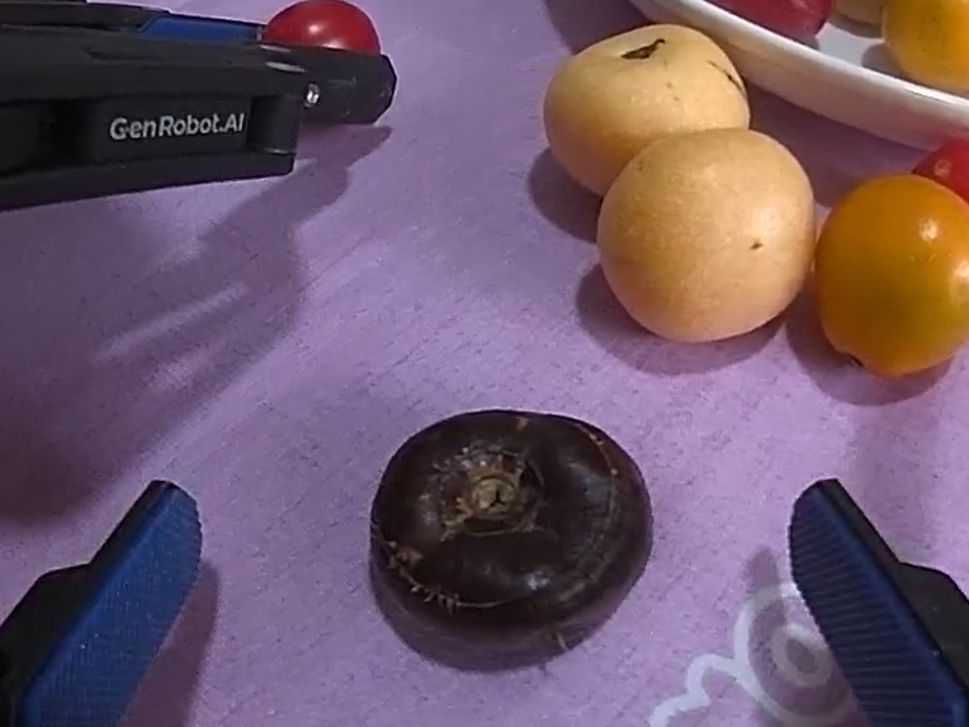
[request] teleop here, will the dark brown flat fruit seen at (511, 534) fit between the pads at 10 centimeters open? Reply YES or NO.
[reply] YES
